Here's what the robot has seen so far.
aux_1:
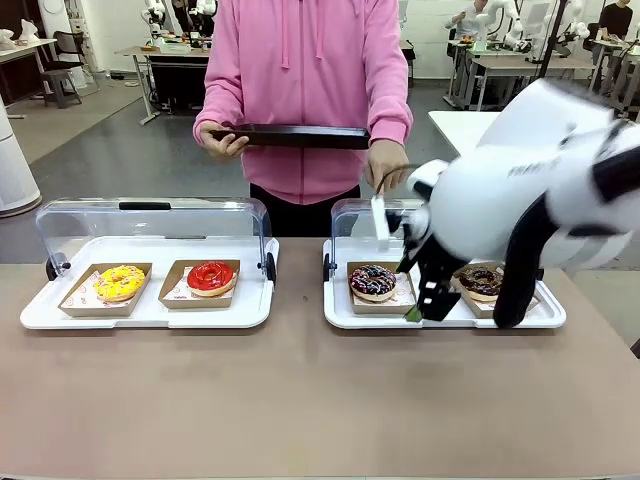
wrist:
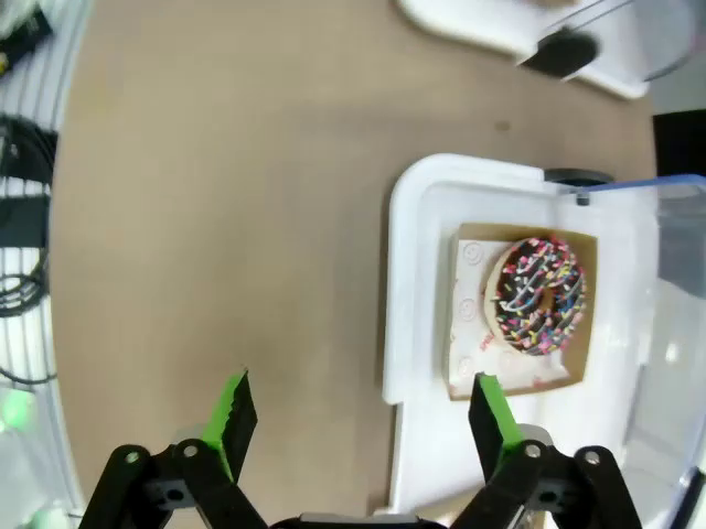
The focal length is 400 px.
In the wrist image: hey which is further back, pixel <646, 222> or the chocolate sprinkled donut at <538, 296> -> pixel <646, 222>
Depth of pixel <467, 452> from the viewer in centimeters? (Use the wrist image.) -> 31.8
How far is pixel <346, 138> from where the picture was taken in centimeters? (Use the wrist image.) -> 28.0
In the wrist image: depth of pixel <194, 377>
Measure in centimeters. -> 26.5
